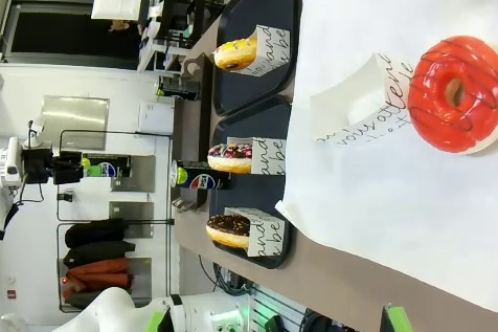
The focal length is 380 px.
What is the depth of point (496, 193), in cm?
24.7
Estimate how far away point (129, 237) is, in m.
3.58
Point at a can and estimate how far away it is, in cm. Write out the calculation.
Position in the image: (187, 175)
Edges: (171, 173), (229, 177)
Size in pixels = √((229 − 171)² + (177 − 173)²) = 58 px
Actual size ≈ 11.7 cm
Distance from the camera = focal length × actual size ÷ size in pixels = 380 × 11.7 ÷ 58 = 76.7 cm
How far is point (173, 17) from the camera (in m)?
2.64
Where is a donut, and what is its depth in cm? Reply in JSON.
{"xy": [461, 86], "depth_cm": 25.0}
